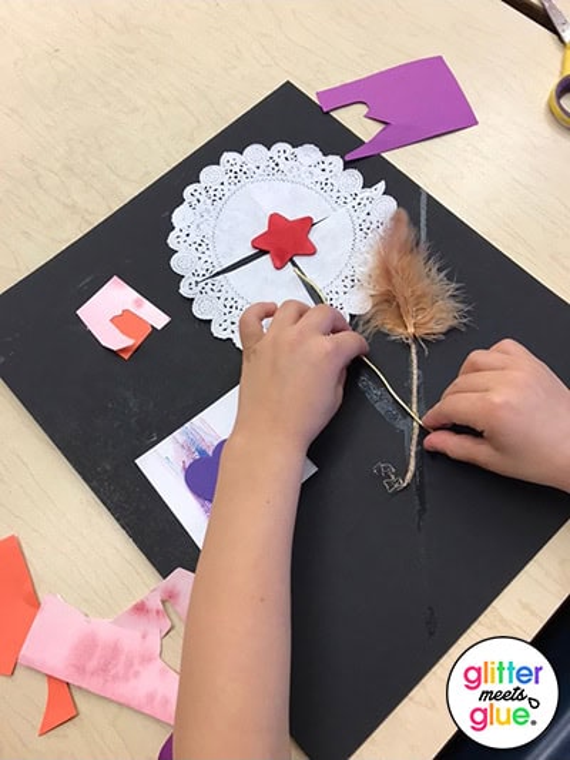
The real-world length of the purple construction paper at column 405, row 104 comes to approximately 10.3 cm.
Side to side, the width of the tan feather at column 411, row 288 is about 6.3 cm.
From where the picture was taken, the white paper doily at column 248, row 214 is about 82.1 cm away.
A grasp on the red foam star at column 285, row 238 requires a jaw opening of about 3.8 cm.
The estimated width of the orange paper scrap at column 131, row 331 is 3.0 cm.
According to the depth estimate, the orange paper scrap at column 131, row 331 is 78.7 cm from the camera.
